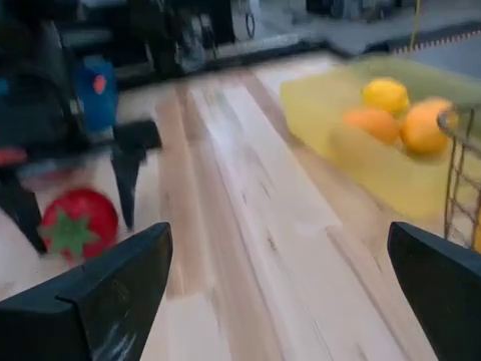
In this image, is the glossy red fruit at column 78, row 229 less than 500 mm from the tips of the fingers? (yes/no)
Yes
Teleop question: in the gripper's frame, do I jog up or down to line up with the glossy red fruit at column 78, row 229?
Down
